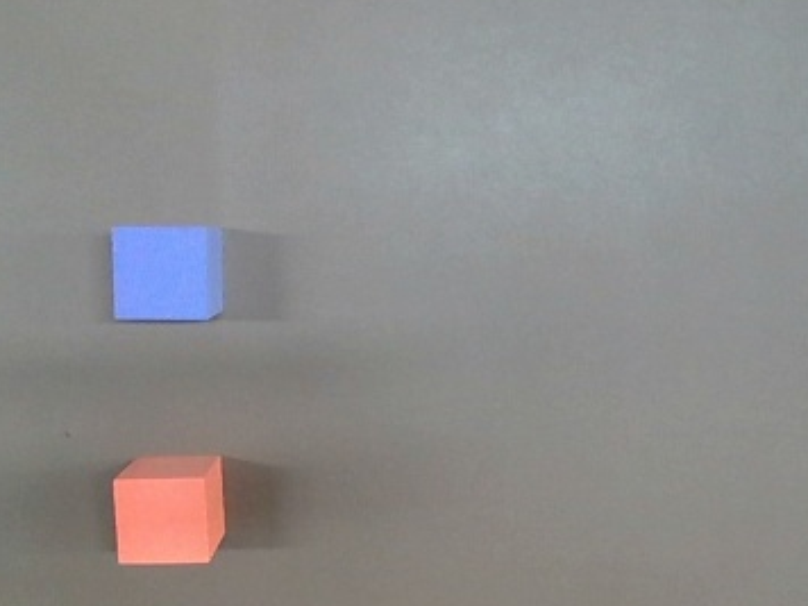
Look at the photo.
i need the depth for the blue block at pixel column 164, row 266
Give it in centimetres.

about 57.1 centimetres

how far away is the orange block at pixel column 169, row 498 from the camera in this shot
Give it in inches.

about 23.1 inches

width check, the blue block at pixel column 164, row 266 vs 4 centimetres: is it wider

yes

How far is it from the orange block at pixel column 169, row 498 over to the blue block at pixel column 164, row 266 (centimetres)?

about 15.4 centimetres

